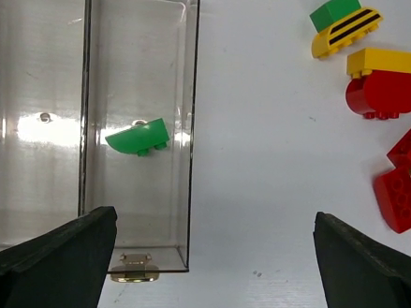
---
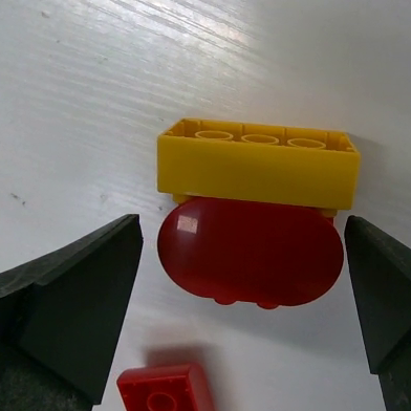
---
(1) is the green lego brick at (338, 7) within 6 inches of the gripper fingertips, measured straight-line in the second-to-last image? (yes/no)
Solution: No.
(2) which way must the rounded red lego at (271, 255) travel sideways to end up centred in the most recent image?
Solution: Left.
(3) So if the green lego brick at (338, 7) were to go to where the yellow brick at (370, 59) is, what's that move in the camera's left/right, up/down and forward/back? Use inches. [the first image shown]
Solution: 1.3 inches to the right, then 1.7 inches down, then 0.4 inches forward.
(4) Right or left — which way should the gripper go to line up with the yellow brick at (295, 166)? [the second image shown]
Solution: Right.
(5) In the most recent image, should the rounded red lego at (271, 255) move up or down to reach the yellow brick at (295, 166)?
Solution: Up.
